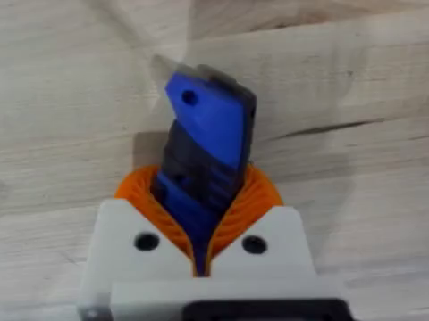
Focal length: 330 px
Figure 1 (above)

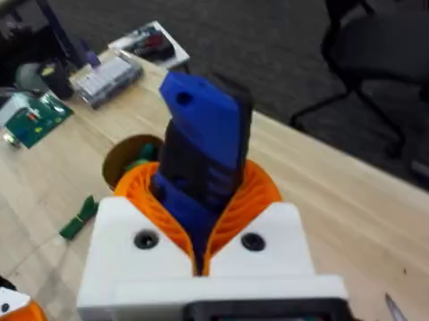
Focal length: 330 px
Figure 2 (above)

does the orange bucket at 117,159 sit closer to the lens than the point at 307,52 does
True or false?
True.
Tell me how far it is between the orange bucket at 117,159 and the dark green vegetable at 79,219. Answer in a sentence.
A straight line from the orange bucket at 117,159 to the dark green vegetable at 79,219 would be 15.1 cm long.
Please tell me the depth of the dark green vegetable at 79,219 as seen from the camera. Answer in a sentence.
The photo places the dark green vegetable at 79,219 at a depth of 68.0 cm.
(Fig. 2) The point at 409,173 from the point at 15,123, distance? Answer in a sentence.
The point at 409,173 and the point at 15,123 sit about 170.9 cm from each other.
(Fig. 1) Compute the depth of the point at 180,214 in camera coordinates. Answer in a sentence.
The point at 180,214 lies at roughly 16.4 cm from the camera.
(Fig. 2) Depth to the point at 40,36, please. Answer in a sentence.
The distance between the lens and the point at 40,36 is 248.6 cm.
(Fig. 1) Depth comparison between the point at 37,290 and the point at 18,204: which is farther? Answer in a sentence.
Of the point at 37,290 and the point at 18,204, the one sitting further away is the point at 37,290.
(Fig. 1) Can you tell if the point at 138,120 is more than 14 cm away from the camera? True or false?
True.
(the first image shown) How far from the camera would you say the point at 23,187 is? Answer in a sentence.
The distance from the camera to the point at 23,187 is 19.8 cm.
